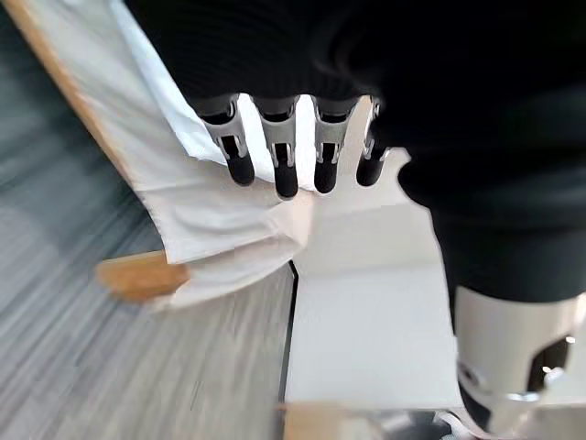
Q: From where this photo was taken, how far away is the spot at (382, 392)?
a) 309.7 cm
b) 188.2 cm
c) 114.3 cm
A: c
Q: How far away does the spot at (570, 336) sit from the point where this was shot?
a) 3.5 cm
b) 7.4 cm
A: b
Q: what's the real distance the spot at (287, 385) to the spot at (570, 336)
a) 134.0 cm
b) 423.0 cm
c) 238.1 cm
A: a
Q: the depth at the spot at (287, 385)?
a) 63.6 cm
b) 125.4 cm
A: b
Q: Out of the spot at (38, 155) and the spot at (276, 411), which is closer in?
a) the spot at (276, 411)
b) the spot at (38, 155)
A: b
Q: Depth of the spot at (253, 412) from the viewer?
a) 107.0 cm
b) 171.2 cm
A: a
